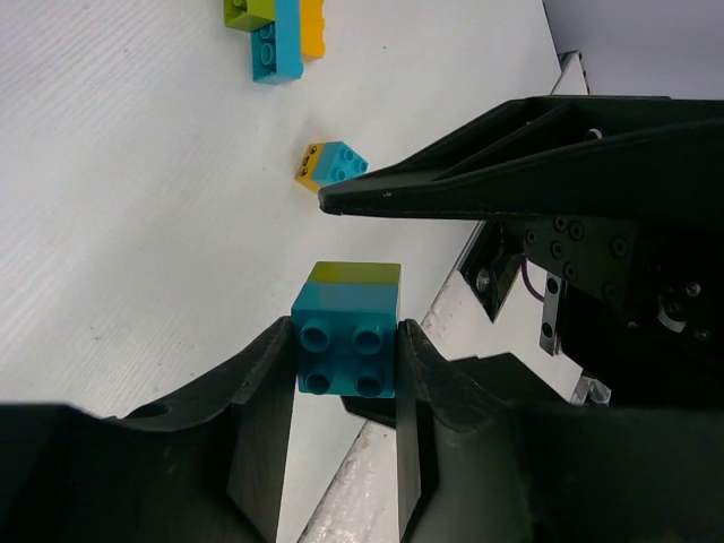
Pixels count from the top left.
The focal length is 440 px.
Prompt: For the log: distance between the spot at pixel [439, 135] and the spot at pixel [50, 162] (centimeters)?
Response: 33.9

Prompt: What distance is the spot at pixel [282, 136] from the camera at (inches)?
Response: 12.8

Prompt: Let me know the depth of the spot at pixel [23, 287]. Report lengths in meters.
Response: 0.234

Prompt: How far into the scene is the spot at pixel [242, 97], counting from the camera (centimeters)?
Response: 30.1

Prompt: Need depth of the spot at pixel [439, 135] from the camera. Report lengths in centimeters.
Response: 44.9

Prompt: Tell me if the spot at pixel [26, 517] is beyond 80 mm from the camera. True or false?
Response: False

